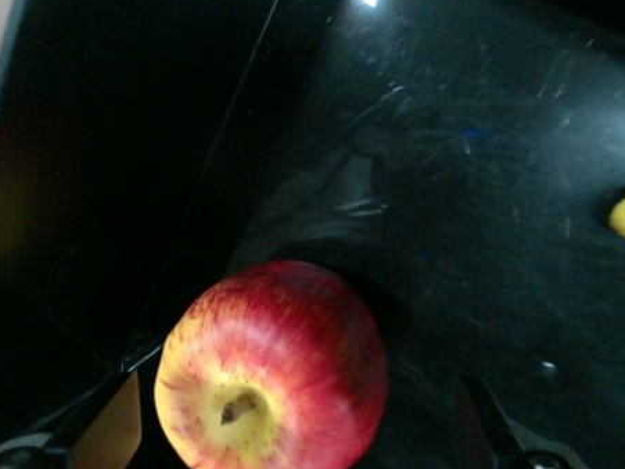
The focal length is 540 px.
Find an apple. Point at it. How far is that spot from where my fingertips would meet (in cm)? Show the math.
Where the fingertips would meet: pixel (296, 403), depth ≈ 16.4 cm
Apple: pixel (272, 382), depth ≈ 14.8 cm
Forward = object depth − fingertip depth = 14.8 − 16.4 = -1.6 cm
Right of the fingertips ≈ -0.6 cm
Down from the fingertips ≈ -1.2 cm
Distance = √(forward² + right² + down²) = √((-1.6)² + (-0.6)² + (-1.2)²) = 2.1 cm
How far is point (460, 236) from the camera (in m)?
0.19
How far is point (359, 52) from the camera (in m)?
0.19
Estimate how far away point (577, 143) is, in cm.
17.5
